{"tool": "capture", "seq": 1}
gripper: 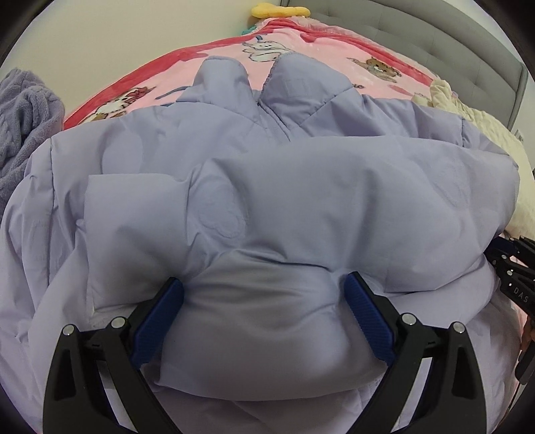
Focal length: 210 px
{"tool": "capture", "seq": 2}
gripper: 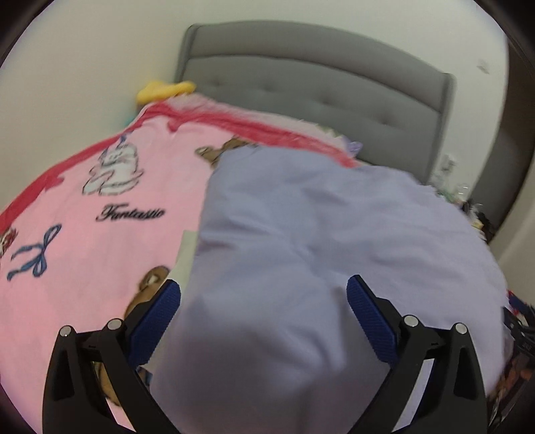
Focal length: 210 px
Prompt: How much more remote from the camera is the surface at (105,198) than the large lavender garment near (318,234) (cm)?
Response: The surface at (105,198) is more remote from the camera than the large lavender garment near (318,234) by 22.5 centimeters.

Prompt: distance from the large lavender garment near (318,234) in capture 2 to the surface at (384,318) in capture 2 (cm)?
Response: The distance from the large lavender garment near (318,234) in capture 2 to the surface at (384,318) in capture 2 is 9.4 centimeters.

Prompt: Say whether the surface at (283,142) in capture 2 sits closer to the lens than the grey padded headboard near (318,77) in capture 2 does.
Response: yes

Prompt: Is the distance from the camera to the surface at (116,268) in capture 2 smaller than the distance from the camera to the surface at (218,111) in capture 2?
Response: yes

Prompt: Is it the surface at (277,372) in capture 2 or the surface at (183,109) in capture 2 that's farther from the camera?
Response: Between the surface at (277,372) in capture 2 and the surface at (183,109) in capture 2, the object deeper in the scene is the surface at (183,109) in capture 2.

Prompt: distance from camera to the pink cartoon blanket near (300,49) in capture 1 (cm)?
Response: Measured from the camera, the pink cartoon blanket near (300,49) in capture 1 is 49.7 centimeters away.

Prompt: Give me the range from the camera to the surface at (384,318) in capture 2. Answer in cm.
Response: The camera's distance to the surface at (384,318) in capture 2 comes out to 7.1 centimeters.

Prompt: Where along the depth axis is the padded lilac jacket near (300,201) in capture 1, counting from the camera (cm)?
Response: The padded lilac jacket near (300,201) in capture 1 lies at roughly 9.6 centimeters from the camera.

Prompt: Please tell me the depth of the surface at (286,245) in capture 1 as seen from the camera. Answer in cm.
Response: The distance between the lens and the surface at (286,245) in capture 1 is 9.5 centimeters.

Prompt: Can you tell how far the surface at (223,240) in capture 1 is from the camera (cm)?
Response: Measured from the camera, the surface at (223,240) in capture 1 is 10.0 centimeters away.

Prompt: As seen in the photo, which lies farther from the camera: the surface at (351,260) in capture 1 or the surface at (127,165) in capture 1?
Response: For the surface at (351,260) in capture 1 versus the surface at (127,165) in capture 1, the deeper object is the surface at (127,165) in capture 1.

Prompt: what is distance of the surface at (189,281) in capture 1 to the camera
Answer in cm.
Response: The camera sees the surface at (189,281) in capture 1 at a depth of 9.9 centimeters.

